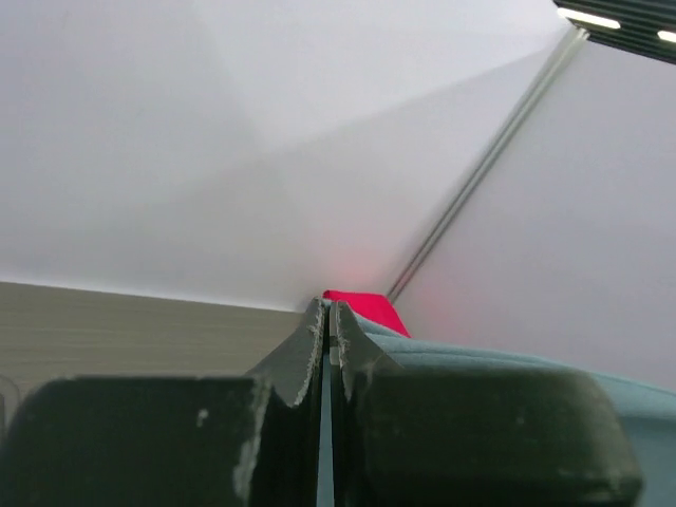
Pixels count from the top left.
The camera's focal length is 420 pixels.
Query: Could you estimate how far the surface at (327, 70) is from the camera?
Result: Roughly 784 mm
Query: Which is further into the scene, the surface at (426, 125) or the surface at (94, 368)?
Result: The surface at (426, 125)
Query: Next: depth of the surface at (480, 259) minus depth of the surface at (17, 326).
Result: Roughly 398 mm
